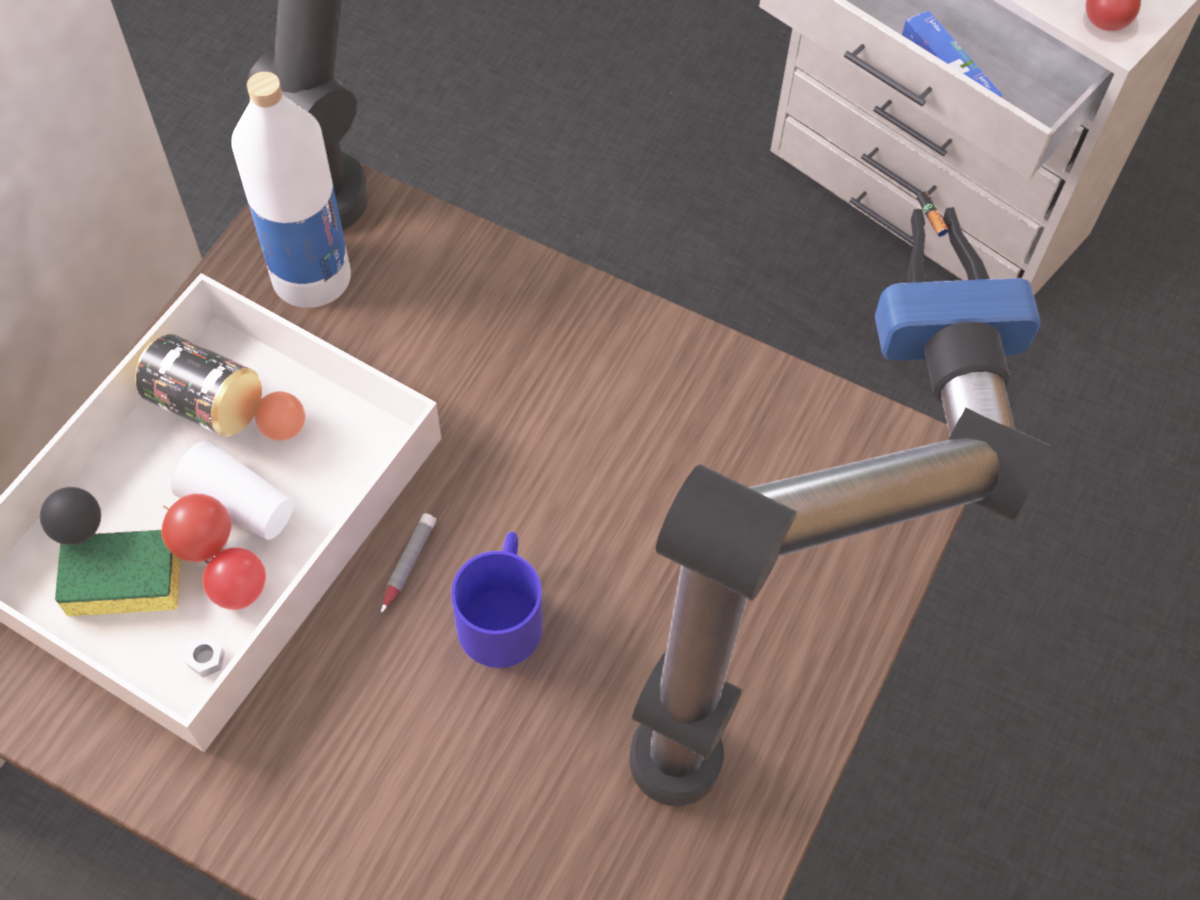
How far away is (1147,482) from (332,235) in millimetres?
1611

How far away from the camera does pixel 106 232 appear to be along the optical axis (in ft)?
6.539

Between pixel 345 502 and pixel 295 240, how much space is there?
276mm

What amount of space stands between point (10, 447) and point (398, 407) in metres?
0.689

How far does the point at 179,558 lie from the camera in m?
1.540

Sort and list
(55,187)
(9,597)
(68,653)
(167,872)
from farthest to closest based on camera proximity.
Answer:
(167,872) → (55,187) → (9,597) → (68,653)

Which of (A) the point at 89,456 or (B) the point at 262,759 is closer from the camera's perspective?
(B) the point at 262,759

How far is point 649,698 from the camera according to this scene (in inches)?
50.76

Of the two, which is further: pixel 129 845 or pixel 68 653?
pixel 129 845

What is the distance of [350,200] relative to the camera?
67.93 inches

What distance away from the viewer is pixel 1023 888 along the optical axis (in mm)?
2299

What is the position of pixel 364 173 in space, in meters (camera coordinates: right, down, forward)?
(-0.268, -0.315, 1.748)

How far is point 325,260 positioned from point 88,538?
38.2cm

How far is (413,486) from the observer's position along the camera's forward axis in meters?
1.594

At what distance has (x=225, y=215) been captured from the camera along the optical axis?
2864mm

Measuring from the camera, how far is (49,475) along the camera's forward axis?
5.068 feet

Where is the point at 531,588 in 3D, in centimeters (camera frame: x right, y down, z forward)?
(-6.7, 13.5, 149.4)
